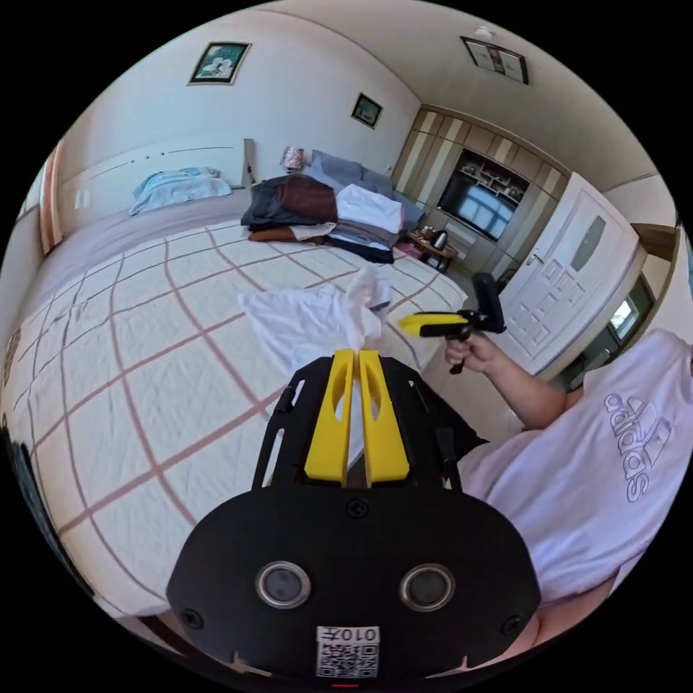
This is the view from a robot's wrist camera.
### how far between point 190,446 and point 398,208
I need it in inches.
About 38.0in, straight-line.

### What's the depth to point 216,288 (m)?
0.403m, roughly.

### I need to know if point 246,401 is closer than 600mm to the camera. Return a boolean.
True

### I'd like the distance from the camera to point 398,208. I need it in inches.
Approximately 27.4in.

